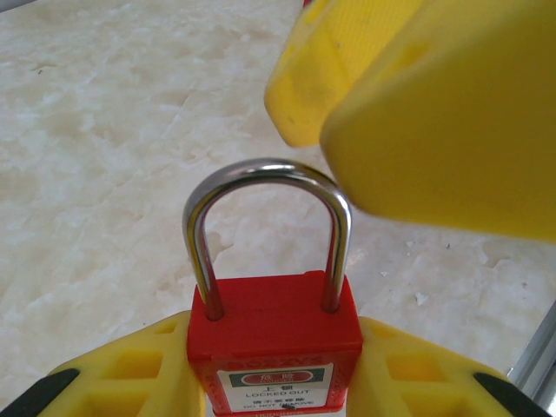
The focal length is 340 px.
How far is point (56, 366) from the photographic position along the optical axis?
0.906ft

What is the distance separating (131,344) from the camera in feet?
0.246

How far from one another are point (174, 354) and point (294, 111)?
0.060m

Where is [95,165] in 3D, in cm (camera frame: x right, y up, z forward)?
(-18.7, 4.8, 35.9)

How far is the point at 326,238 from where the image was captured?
0.355m

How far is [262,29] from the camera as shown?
0.482 meters

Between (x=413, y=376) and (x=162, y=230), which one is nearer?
(x=413, y=376)

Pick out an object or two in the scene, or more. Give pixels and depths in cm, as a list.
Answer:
- red padlock (274, 334): 7.6 cm
- steel shackle (265, 168): 6.0 cm

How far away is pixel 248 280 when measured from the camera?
0.289 ft

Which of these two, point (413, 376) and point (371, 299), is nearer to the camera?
point (413, 376)

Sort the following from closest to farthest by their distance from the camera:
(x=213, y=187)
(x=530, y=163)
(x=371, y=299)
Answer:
(x=530, y=163) < (x=213, y=187) < (x=371, y=299)

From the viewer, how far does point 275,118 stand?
82 mm

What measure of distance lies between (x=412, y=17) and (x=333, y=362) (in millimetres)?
67

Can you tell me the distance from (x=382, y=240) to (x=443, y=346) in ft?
0.376

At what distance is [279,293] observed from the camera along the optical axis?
8.5 centimetres

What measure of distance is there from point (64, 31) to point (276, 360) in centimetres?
52.1

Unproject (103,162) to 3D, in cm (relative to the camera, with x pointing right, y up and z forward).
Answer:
(-17.9, 5.3, 36.2)

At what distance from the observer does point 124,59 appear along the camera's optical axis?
427mm
